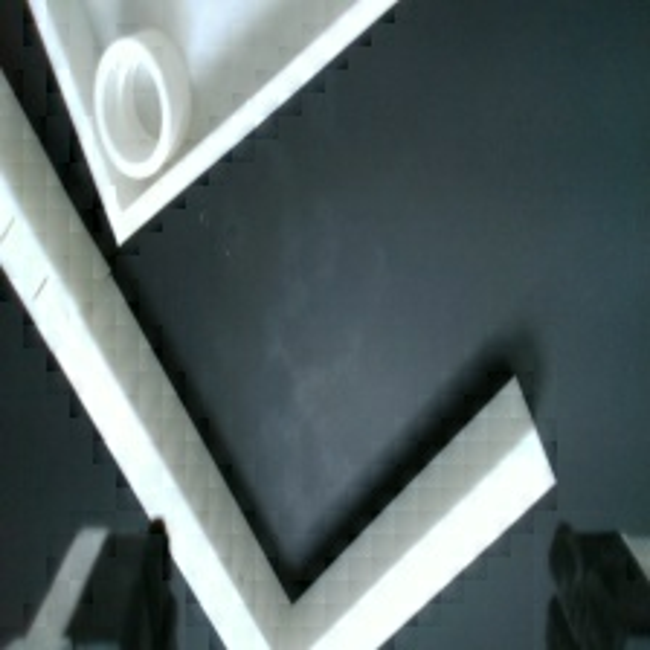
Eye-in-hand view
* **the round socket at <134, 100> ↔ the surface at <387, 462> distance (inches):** 6.4
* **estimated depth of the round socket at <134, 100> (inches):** 8.3
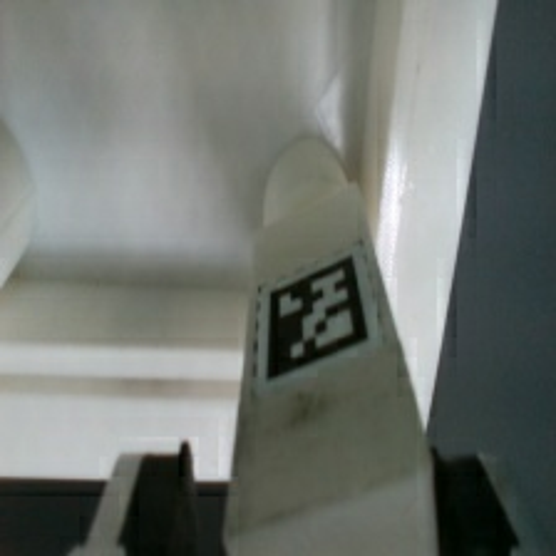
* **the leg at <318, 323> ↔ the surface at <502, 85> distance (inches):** 4.1
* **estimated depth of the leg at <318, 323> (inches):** 3.3
